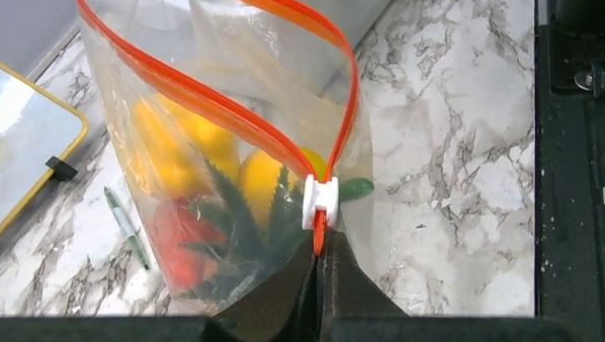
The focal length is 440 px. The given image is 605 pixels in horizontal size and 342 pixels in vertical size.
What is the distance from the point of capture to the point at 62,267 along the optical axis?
1.511ft

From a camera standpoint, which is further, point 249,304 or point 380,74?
point 380,74

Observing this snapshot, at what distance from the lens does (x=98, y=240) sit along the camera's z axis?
0.47m

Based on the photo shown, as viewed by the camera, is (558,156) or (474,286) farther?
(558,156)

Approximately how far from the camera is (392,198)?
0.40 metres

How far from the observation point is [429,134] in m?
0.43

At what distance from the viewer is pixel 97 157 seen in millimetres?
552

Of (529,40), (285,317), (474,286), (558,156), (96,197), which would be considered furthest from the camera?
(96,197)

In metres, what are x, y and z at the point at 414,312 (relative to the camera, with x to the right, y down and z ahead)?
(0.086, 0.109, 0.328)

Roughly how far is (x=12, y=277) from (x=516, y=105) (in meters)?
0.54

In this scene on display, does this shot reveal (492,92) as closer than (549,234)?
No

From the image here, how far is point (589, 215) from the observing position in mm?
329

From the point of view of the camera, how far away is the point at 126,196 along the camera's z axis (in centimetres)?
49.6

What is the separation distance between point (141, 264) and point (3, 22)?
0.51 metres

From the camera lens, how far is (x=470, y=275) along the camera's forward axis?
331 mm

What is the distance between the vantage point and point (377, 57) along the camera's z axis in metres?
0.52

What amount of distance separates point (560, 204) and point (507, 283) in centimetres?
8.6

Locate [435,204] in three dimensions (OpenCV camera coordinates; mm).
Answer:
(118, 30, 378)

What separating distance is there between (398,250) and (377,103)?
0.18 metres

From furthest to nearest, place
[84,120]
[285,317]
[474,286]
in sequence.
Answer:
[84,120] → [474,286] → [285,317]

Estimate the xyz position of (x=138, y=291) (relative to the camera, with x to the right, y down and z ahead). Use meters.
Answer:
(-0.151, 0.112, 0.416)

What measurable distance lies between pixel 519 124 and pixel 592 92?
0.08m

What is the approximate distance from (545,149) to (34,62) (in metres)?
0.77
